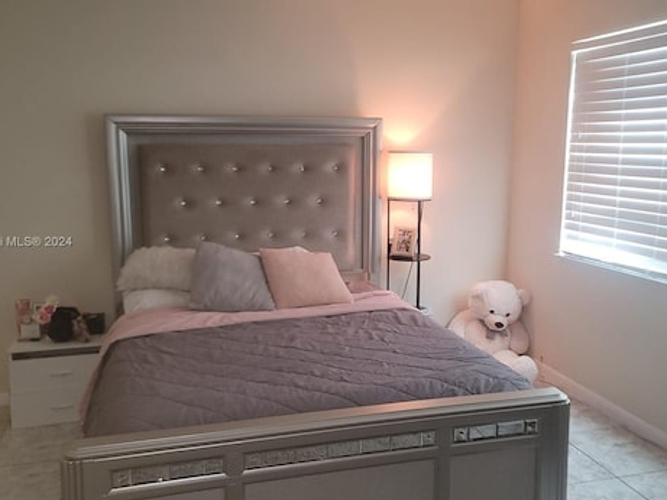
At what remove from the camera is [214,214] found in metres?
3.61

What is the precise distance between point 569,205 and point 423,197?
848 millimetres

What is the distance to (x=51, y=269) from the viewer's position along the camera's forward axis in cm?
353

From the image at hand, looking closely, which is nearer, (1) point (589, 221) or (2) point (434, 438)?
(2) point (434, 438)

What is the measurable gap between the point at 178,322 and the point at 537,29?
275 cm

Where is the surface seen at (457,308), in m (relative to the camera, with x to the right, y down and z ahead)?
(0.83, 0.39, 4.26)

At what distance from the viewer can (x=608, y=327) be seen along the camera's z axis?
3.37 m

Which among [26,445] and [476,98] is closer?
[26,445]

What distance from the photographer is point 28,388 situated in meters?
3.30

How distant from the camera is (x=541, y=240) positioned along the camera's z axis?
12.9ft

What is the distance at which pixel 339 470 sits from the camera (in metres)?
1.95

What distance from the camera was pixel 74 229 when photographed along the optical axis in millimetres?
3525

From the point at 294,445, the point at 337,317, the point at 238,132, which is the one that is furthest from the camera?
the point at 238,132

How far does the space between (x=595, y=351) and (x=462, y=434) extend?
1.76m

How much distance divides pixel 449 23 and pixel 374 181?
3.60 feet

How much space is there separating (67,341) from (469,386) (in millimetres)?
2200

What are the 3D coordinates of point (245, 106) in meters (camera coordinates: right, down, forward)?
(-0.50, -0.82, 3.67)

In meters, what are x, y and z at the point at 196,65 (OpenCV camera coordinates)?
(-0.76, -1.03, 3.57)

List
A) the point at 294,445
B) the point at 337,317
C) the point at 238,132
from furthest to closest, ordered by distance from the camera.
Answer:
1. the point at 238,132
2. the point at 337,317
3. the point at 294,445

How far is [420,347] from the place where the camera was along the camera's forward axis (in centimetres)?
258

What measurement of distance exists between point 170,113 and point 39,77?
2.21ft

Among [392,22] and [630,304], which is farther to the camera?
[392,22]

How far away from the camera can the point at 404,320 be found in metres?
2.97
